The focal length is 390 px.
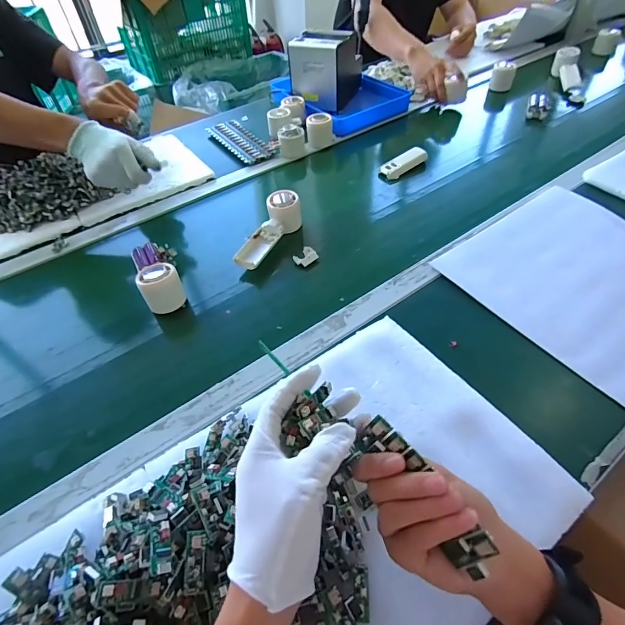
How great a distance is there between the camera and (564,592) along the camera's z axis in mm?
266

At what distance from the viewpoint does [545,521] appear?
13.58 inches

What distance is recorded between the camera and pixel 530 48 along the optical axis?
1.250 meters

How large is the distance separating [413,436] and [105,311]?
1.251m

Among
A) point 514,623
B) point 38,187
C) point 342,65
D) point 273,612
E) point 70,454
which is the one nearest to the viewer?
point 273,612

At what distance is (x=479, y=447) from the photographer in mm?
389

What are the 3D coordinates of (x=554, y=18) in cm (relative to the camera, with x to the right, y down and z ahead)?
(72.2, -87.8, 115.2)

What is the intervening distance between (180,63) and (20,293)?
5.941 ft

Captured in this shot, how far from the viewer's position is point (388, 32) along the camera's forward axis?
3.333 feet

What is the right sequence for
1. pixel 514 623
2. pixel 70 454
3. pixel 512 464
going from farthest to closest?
pixel 70 454 → pixel 512 464 → pixel 514 623

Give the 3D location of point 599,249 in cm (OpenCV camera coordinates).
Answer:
(43.0, -9.4, 57.8)

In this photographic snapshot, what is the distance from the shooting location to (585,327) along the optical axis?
509 mm

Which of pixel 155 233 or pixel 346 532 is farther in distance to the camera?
pixel 155 233

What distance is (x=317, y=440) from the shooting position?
267mm

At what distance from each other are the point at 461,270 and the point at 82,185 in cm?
70.0

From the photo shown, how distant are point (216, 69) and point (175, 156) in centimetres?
188.2

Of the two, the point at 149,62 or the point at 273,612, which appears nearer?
the point at 273,612

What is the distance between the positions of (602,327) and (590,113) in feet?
2.540

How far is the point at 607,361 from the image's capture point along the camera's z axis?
1.575 ft

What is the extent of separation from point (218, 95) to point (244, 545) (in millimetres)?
2317

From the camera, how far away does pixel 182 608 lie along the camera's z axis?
0.897 feet

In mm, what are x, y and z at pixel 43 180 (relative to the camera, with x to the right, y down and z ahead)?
(-498, -243, 713)

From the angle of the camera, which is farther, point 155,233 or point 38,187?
point 155,233
